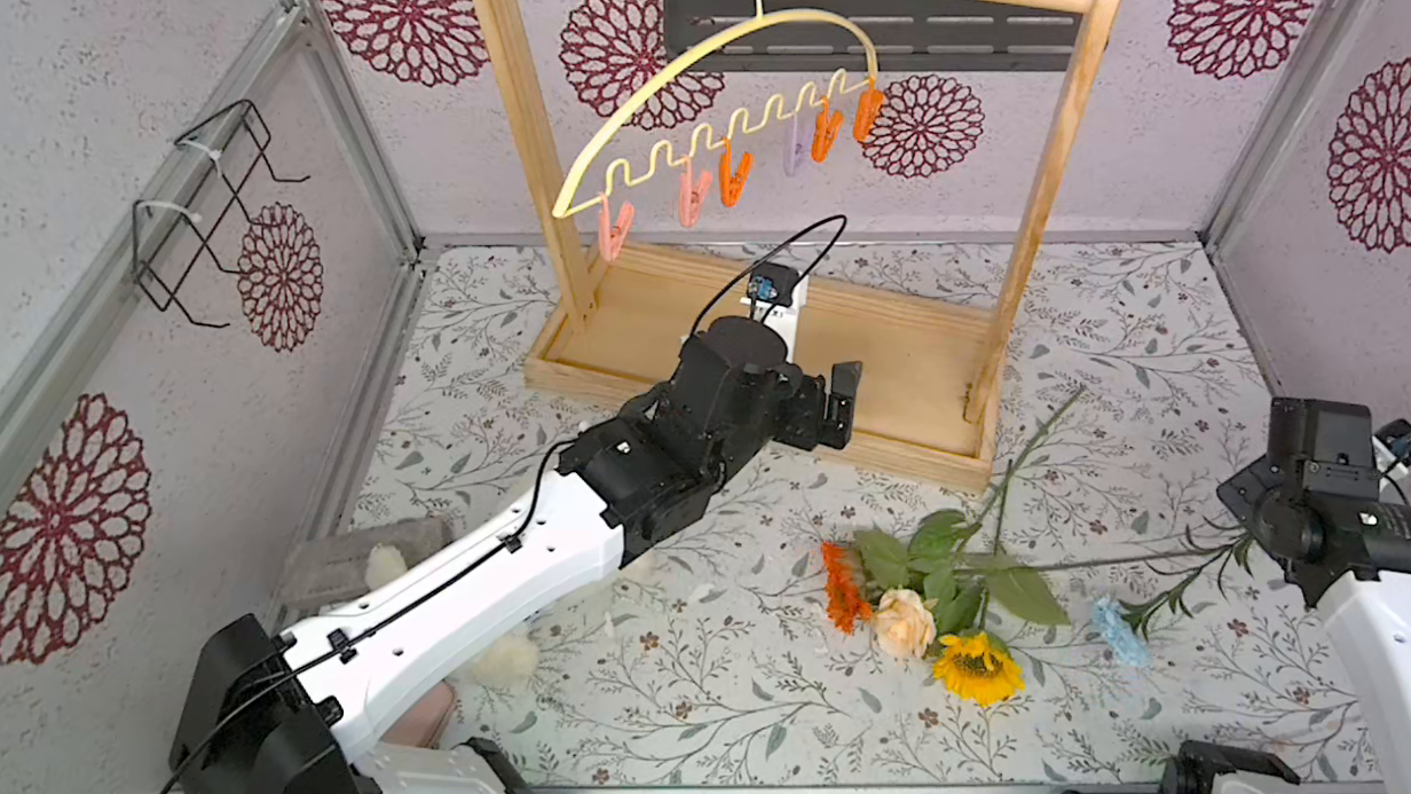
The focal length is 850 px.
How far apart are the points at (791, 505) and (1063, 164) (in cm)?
48.3
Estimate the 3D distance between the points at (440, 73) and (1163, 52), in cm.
90.4
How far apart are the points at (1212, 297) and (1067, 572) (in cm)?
48.8
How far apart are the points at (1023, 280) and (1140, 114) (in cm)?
45.1
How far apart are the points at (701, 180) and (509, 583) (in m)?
0.446
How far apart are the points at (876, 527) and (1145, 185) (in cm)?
65.7
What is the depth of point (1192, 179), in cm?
121.8
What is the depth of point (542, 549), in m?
0.492
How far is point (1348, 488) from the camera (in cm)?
58.8
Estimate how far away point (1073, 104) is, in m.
0.671
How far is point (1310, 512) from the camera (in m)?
0.555
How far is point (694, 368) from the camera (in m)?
0.552
